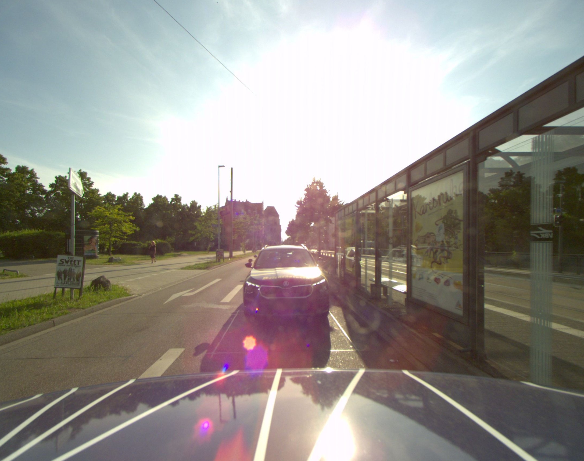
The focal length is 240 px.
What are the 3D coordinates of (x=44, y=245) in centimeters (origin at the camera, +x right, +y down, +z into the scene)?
(-2309, 139, 2157)

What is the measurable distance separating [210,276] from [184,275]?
1.54m

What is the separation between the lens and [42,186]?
37079 mm

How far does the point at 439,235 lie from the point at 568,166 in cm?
130

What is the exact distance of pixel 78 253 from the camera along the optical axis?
2009 cm

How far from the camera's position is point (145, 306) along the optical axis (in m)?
6.72

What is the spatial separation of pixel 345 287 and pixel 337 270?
4.90 feet

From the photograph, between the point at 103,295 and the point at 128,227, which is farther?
the point at 128,227

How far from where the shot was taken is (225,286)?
32.8 feet

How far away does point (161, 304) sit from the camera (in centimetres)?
687

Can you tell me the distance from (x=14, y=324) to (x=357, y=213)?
8095 millimetres

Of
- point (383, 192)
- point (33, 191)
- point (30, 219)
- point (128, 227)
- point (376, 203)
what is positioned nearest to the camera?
point (383, 192)

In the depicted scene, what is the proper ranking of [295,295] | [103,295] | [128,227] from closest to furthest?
[295,295], [103,295], [128,227]

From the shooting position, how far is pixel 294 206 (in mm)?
16780

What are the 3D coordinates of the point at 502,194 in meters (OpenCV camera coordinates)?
(3.62, -0.60, 4.47)

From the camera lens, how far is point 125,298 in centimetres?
736

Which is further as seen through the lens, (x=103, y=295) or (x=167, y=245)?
(x=167, y=245)

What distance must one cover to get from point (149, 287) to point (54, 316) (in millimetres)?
4135

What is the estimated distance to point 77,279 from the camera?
20.0ft

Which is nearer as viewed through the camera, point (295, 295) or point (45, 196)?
point (295, 295)

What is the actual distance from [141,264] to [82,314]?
14.1 meters

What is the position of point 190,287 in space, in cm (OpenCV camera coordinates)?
(-416, 235, 970)

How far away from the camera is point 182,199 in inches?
2244
